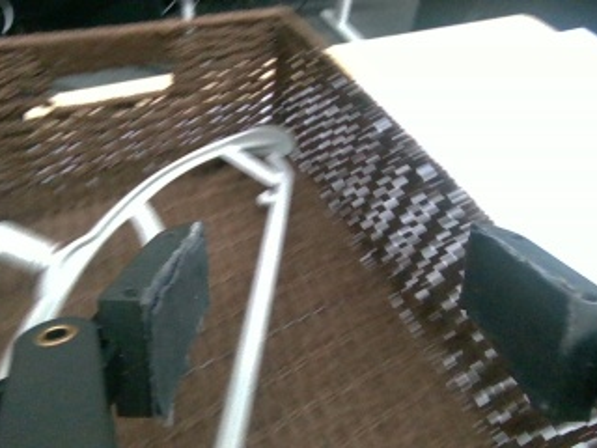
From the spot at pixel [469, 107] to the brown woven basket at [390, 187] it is 0.29m.
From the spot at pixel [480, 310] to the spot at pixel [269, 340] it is 0.20m.
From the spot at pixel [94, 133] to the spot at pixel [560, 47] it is 0.66m.
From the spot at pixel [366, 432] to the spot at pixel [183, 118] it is 0.27m.
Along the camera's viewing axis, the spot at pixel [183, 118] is 0.34m out.
